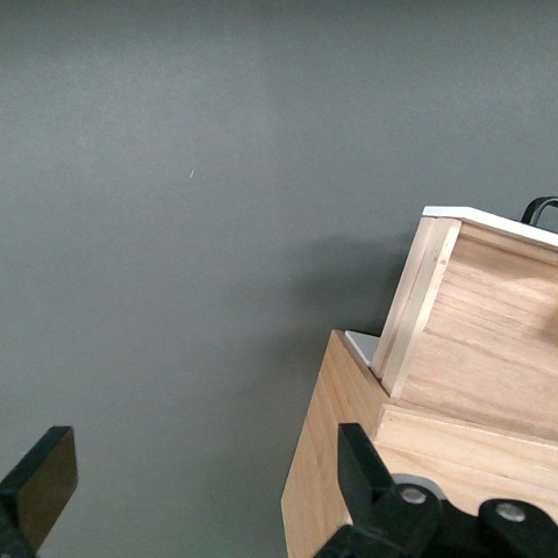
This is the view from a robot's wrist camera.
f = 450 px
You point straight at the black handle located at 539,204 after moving 26.7cm to the right and 11.1cm up.
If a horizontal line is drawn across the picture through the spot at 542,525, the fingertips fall above it.
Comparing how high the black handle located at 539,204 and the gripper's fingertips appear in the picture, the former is higher.
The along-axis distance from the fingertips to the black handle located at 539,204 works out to 22.6cm.
